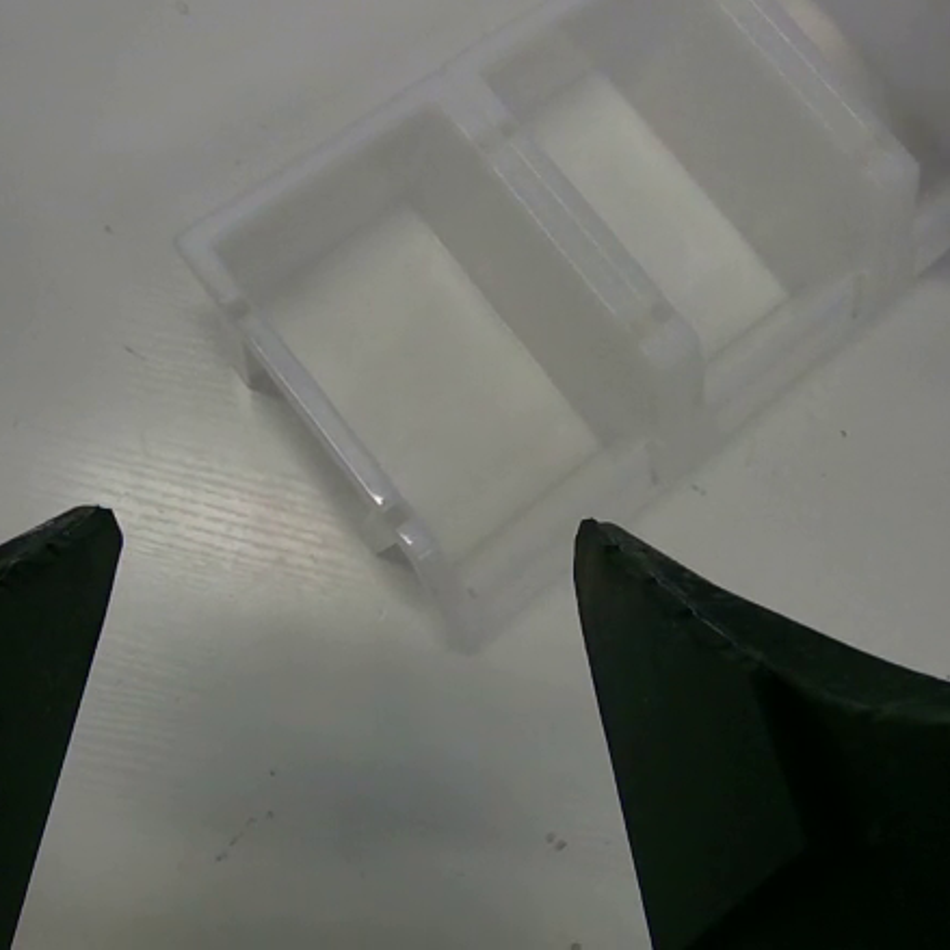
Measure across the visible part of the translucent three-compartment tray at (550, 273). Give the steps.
Physical size ≈ 18.6 cm
Edge pixels: (496, 36), (744, 421)
Apparent size = √((744 - 496)² + (421 - 36)²) = 458 px
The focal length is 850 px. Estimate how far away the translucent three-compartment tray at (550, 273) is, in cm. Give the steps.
Depth = focal length × physical size / apparent size = 850 × 18.6 / 458 = 34.5 cm
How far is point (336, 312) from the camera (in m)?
0.374
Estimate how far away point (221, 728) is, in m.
0.339
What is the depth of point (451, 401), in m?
0.372
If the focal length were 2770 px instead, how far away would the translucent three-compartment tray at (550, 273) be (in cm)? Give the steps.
Depth = focal length × physical size / apparent size = 2770 × 18.6 / 458 = 112.5 cm
